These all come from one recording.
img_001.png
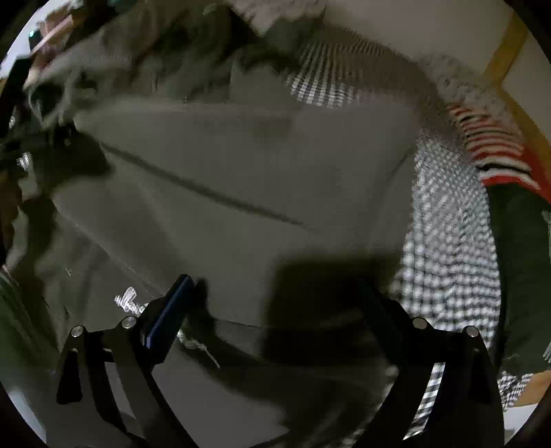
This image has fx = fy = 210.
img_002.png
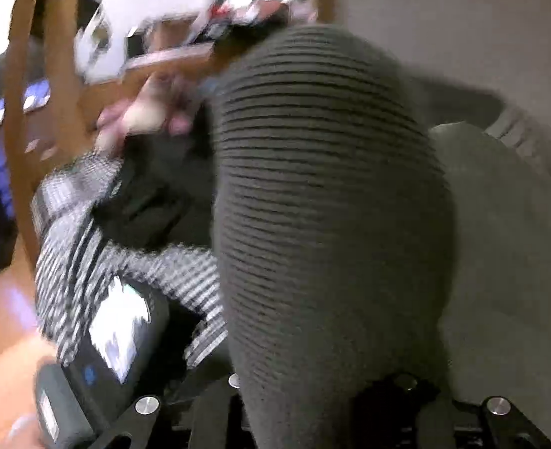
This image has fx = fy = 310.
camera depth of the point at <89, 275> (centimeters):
41.1
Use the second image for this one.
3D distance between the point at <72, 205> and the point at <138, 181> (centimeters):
17.3
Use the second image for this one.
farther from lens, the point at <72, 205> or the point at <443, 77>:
point at <443, 77>
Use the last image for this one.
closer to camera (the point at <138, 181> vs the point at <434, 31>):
point at <138, 181>
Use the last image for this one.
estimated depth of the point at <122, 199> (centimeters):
52.7
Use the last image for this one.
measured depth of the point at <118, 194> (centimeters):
54.3
